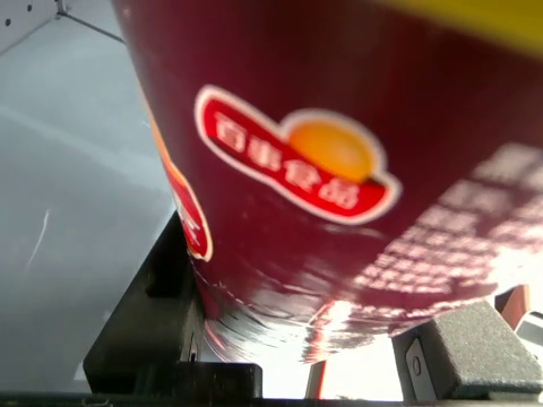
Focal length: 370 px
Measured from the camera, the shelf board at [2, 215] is 8 inches away.
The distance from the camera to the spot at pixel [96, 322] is 8 inches.
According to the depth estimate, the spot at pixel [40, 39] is 11 inches from the camera.
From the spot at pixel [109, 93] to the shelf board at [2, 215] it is 5 inches.
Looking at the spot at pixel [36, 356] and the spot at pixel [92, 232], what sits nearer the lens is the spot at pixel [36, 356].
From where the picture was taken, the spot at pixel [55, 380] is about 7 inches away.
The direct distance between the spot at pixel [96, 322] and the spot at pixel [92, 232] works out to 2 inches.
